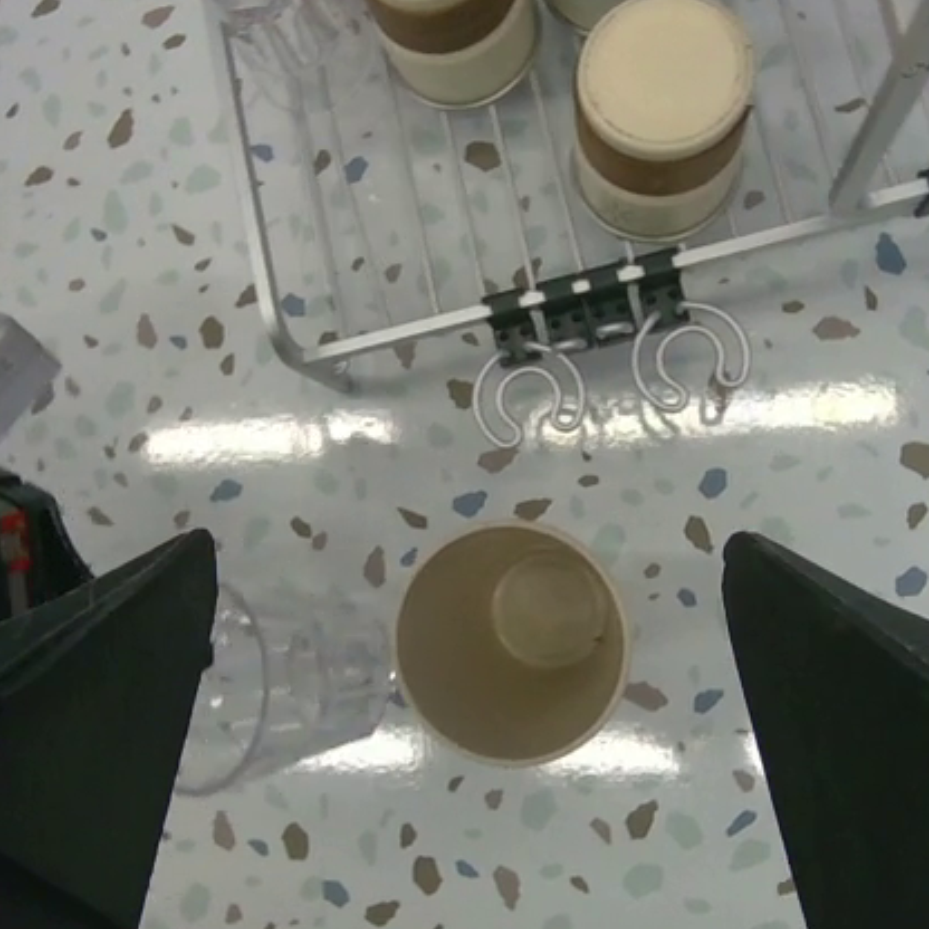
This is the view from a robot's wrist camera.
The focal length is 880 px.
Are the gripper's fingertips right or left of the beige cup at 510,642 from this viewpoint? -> Left
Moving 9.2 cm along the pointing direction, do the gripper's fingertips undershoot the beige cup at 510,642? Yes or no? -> Yes
